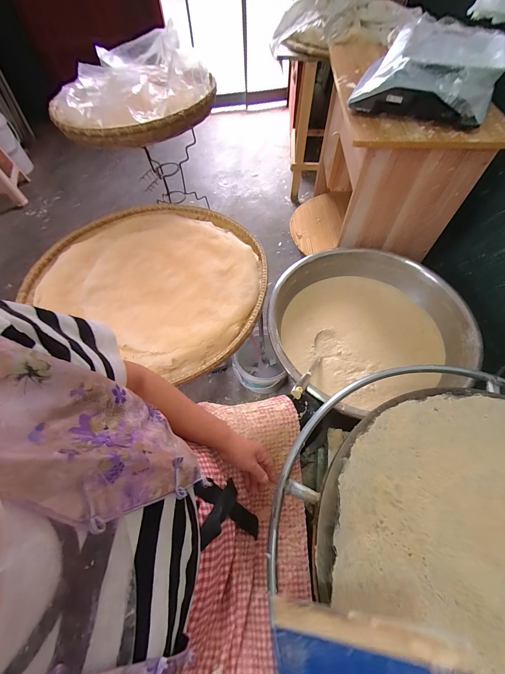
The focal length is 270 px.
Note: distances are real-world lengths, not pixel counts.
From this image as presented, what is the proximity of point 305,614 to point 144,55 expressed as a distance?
5.985ft

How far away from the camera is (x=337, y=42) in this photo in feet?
3.230

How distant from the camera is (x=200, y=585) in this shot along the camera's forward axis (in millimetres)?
354

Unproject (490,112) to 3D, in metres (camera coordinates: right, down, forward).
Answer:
(0.632, -0.597, 0.720)

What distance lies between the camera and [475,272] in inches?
41.09

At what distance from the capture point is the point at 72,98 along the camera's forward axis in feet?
3.999

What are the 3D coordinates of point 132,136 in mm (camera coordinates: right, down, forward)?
(-459, -765, 1035)

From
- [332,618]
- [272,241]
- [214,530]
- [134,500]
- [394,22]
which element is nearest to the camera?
[134,500]

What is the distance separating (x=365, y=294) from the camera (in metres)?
0.969

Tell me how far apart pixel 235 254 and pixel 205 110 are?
0.686 meters

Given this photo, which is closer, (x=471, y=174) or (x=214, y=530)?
(x=214, y=530)

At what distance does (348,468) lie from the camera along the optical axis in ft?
1.533

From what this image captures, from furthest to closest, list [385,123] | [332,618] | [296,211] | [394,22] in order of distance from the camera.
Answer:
[296,211] > [394,22] > [385,123] > [332,618]

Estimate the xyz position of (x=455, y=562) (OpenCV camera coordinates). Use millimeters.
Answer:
(304, 337, 404)

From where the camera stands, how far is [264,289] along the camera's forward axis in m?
0.857

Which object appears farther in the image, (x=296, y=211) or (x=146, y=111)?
(x=296, y=211)

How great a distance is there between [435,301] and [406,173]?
0.386m

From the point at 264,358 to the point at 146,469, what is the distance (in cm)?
86.3

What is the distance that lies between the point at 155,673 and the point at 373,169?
1014mm

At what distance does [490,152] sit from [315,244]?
2.340 ft

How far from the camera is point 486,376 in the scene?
593 mm

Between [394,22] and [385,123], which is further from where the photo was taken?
[394,22]

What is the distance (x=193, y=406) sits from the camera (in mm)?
481
